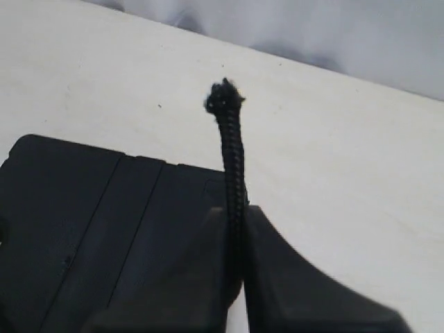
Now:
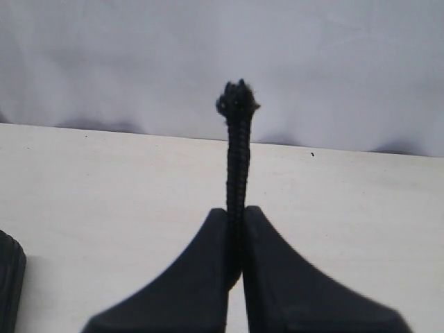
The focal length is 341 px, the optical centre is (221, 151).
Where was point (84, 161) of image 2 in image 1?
[272, 95]
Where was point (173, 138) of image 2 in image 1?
[372, 89]
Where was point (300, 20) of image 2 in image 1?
out of view
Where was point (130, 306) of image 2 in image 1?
on the gripper
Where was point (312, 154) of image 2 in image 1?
out of view
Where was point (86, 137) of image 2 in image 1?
[276, 69]
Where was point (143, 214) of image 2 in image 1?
[332, 167]
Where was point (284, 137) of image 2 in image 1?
out of view
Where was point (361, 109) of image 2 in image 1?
out of view
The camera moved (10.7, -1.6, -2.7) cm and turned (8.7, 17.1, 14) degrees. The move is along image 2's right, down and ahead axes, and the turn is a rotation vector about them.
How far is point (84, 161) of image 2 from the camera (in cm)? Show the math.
Match in image 1: (272, 95)
Lens distortion: small
With the camera's turn undone = (272, 95) rotated by (-8.7, -17.1, -14) degrees = (162, 149)
Shift in x = 162 - 84 = 78 px
Pixels from centre = 162 - 221 = -59 px
Depth = (focal length * move right - pixels from centre * move ahead) / shift = (341 * 10.7 - (-59) * (-2.7)) / 78 = (3648.7 - 159.3) / 78 = 3489.4 / 78 = 44.7 cm
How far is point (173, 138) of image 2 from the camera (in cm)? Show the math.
Match in image 1: (372, 89)
Lens distortion: small
With the camera's turn undone = (372, 89) rotated by (-8.7, -17.1, -14) degrees = (249, 124)
Shift in x = 249 - 173 = 76 px
Pixels from centre = 249 - 221 = 28 px
Depth = (focal length * move right - pixels from centre * move ahead) / shift = (341 * 10.7 - 28 * (-2.7)) / 76 = (3648.7 - (-75.6)) / 76 = 3724.3 / 76 = 49.0 cm
